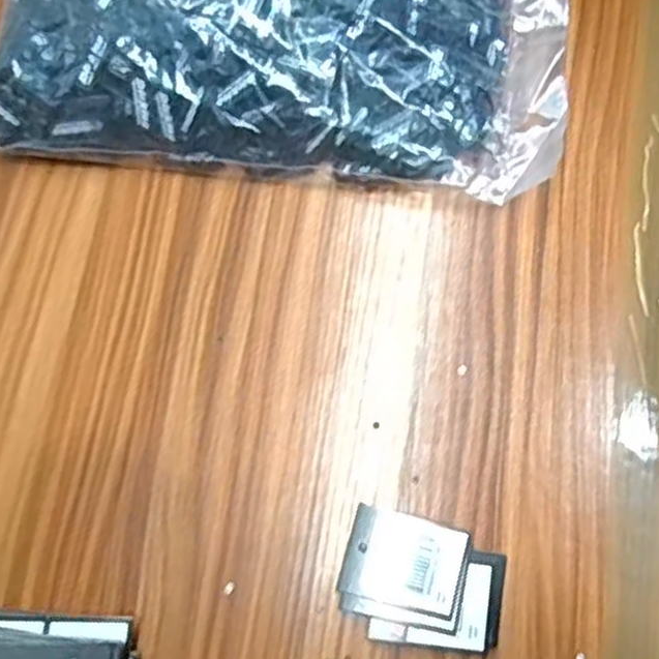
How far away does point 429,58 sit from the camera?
0.366 meters

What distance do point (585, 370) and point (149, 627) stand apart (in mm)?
223

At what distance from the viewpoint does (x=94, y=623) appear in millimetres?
336

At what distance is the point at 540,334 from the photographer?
354mm

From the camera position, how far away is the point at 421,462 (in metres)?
0.348

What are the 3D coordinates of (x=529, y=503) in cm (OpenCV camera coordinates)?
(9.1, 7.8, 33.7)

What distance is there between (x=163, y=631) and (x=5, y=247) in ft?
0.651

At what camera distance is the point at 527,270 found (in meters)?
0.362

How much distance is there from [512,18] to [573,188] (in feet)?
0.306

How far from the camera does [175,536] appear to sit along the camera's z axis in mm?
355

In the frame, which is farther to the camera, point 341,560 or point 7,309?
point 7,309

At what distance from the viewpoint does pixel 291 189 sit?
15.16 inches

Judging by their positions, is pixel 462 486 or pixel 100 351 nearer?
pixel 462 486

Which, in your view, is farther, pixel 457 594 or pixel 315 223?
pixel 315 223

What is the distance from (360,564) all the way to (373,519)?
0.019 m

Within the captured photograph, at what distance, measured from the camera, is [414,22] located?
1.196 ft

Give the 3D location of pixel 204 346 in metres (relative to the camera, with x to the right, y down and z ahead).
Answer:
(-0.057, 0.008, 0.374)

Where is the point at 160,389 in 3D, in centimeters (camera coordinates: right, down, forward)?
(-7.7, 2.8, 37.3)

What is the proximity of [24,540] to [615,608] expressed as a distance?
0.260 meters

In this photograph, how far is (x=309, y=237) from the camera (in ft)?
1.243

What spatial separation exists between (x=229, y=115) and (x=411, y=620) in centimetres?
24.2
